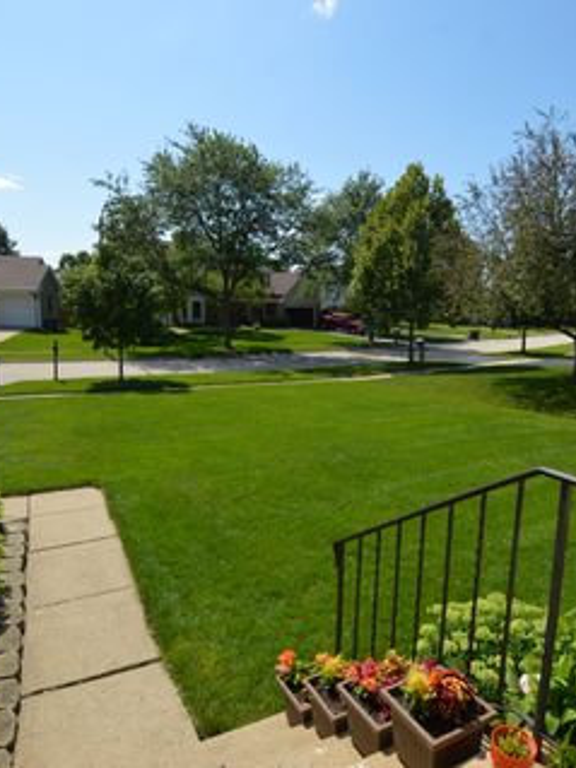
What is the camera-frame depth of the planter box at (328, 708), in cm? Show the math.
Edge pixels: (310, 678), (321, 738)
Real span across the view ~ 33.4 cm
Apparent span = sqrt((321 - 310)**2 + (738 - 678)**2) = 61 px
Focal length ~ 560 px
Distance = focal length * real span / apparent span = 560 * 33.4 / 61 = 306.6 cm
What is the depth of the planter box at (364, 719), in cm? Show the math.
Edge pixels: (346, 687), (361, 755)
Real span across the view ~ 33.7 cm
Apparent span = sqrt((361 - 346)**2 + (755 - 687)**2) = 70 px
Distance = focal length * real span / apparent span = 560 * 33.7 / 70 = 269.6 cm
